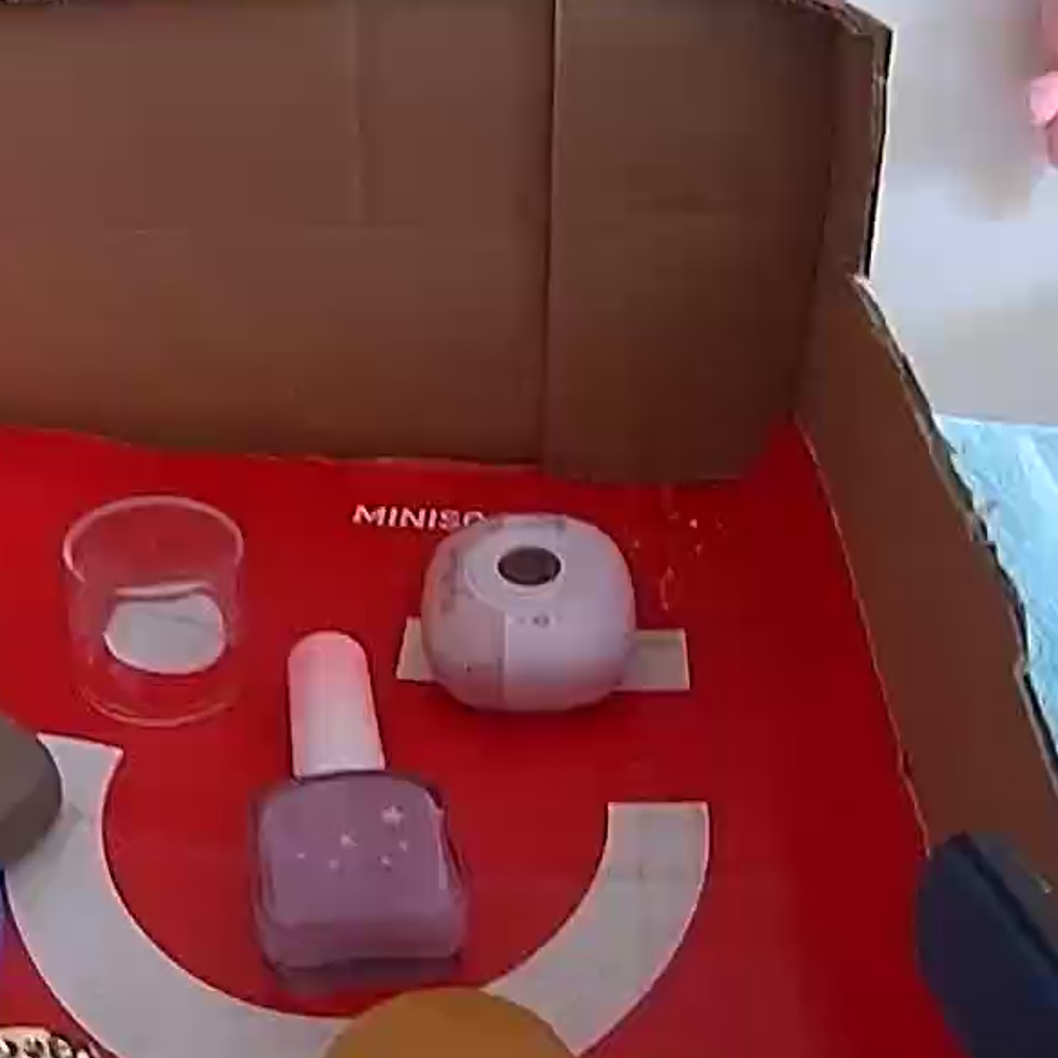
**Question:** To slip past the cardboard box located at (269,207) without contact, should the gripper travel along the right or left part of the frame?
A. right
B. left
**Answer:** A

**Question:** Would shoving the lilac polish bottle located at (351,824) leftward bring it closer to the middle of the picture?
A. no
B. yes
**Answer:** A

